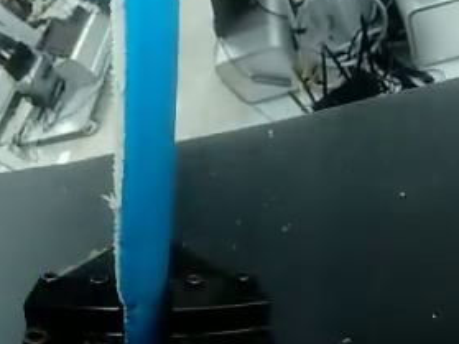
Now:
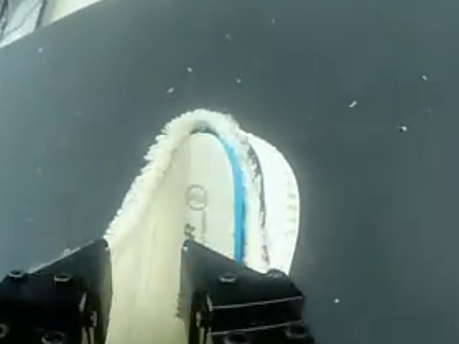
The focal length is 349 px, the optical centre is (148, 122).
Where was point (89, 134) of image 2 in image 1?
hidden
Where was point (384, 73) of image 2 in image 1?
[385, 305]
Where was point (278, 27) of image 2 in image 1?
[286, 234]
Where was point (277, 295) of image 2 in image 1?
on the gripper
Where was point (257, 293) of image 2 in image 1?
on the gripper
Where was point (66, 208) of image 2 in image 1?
out of view
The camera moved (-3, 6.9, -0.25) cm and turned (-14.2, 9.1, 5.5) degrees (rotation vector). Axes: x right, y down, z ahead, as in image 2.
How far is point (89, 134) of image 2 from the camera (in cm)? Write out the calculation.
Same point in image 1: hidden, so can't triangulate
Estimated depth ≈ 27.2 cm
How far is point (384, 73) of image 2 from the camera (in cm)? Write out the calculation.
Same point in image 1: (385, 305)
Lens distortion: too large to triangulate
Estimated depth ≈ 15.5 cm
